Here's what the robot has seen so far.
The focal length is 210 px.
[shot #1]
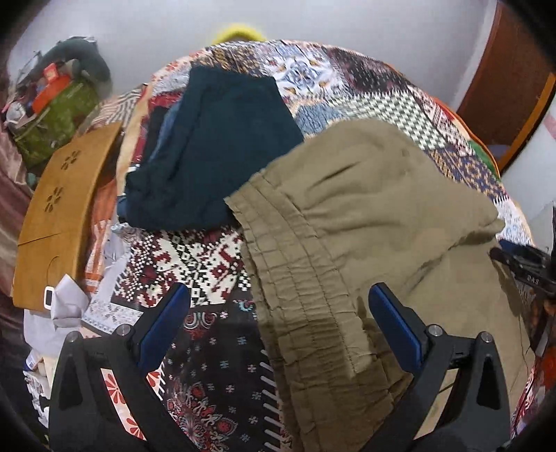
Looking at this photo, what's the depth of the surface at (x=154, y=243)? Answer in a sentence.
The surface at (x=154, y=243) lies at roughly 9.5 inches from the camera.

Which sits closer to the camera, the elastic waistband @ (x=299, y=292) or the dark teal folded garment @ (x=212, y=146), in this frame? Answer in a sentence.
Comparing how far the elastic waistband @ (x=299, y=292) and the dark teal folded garment @ (x=212, y=146) are from the camera, the nearer is the elastic waistband.

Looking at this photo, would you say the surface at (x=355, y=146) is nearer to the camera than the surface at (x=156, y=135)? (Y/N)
Y.

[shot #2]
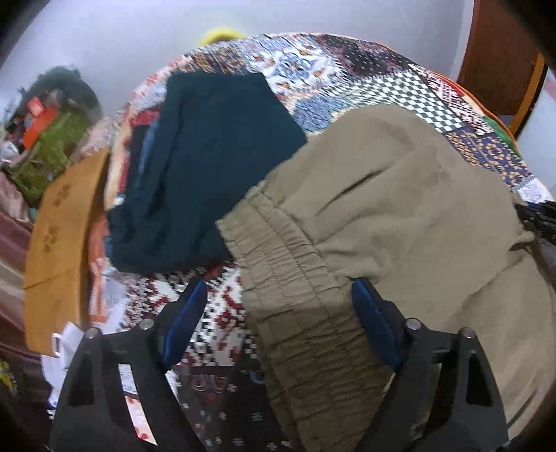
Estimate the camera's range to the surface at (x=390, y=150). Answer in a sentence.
The surface at (x=390, y=150) is at a depth of 5.9 inches.

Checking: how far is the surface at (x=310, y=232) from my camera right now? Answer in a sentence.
In this image, the depth of the surface at (x=310, y=232) is roughly 5.3 inches.

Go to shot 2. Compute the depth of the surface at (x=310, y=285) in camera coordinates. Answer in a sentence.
The distance from the camera to the surface at (x=310, y=285) is 4.4 inches.

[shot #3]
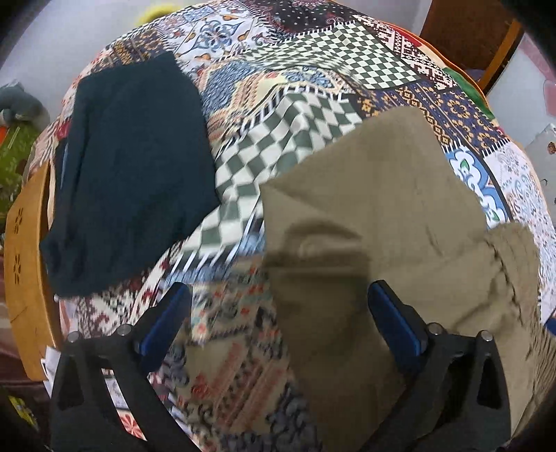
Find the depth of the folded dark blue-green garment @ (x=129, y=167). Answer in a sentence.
The folded dark blue-green garment @ (x=129, y=167) appears at a camera distance of 6.7 inches.

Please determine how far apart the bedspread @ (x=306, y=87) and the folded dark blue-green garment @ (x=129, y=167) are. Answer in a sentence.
The folded dark blue-green garment @ (x=129, y=167) lies at a distance from the bedspread @ (x=306, y=87) of about 7.2 inches.

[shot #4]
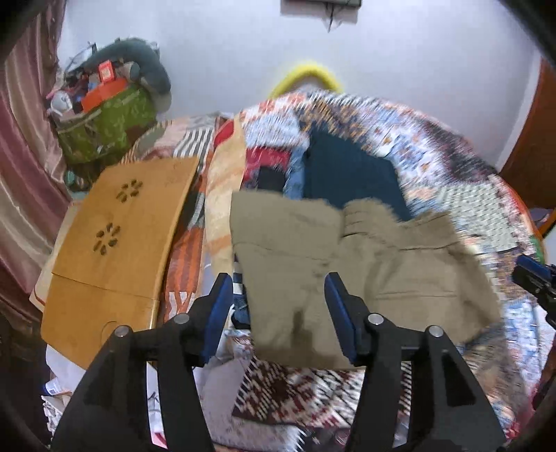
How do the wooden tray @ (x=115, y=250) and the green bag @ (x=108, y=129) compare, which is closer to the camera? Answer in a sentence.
Weighing the wooden tray @ (x=115, y=250) against the green bag @ (x=108, y=129) for camera distance, the nearer is the wooden tray.

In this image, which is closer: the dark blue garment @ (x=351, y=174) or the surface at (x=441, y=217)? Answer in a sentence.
Between the dark blue garment @ (x=351, y=174) and the surface at (x=441, y=217), the lens is nearest to the surface at (x=441, y=217).

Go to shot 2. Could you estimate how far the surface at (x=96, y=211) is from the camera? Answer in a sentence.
The surface at (x=96, y=211) is at a depth of 13.0 inches.

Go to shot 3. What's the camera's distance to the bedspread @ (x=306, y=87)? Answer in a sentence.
The photo places the bedspread @ (x=306, y=87) at a depth of 6.0 inches.

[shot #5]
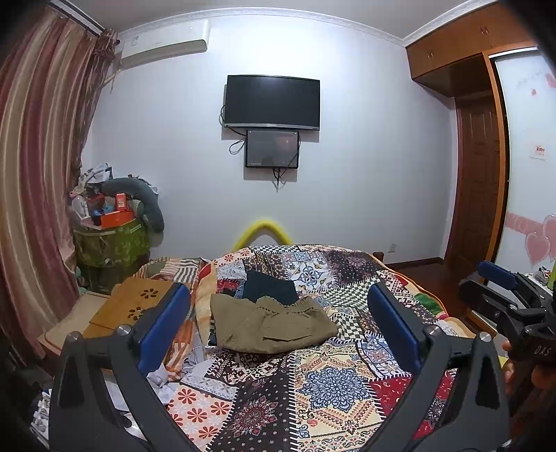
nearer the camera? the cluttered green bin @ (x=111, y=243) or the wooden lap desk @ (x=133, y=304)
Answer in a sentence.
Of the cluttered green bin @ (x=111, y=243) and the wooden lap desk @ (x=133, y=304), the camera is closer to the wooden lap desk.

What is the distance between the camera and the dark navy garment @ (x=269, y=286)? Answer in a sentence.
The camera is separated from the dark navy garment @ (x=269, y=286) by 27.7 inches.

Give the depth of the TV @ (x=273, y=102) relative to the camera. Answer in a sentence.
The depth at the TV @ (x=273, y=102) is 55.3 inches.

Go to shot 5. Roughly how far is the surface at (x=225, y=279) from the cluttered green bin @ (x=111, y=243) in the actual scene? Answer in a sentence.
Measured point to point, the surface at (x=225, y=279) and the cluttered green bin @ (x=111, y=243) are 39.2 inches apart.

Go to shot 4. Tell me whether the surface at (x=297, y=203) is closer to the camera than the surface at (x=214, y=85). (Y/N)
Y.

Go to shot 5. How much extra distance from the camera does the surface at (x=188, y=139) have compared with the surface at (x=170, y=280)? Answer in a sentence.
The range offset of the surface at (x=188, y=139) beyond the surface at (x=170, y=280) is 23.5 inches.

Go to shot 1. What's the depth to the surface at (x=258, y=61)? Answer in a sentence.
The surface at (x=258, y=61) has a depth from the camera of 16.9 inches.

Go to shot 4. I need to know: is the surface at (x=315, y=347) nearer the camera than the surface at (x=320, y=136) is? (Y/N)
Y.

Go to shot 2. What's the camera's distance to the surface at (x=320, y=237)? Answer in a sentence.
Seen from the camera, the surface at (x=320, y=237) lies at a depth of 5.1 inches.

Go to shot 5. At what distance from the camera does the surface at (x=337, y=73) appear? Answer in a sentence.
The surface at (x=337, y=73) lies at roughly 56.7 inches from the camera.

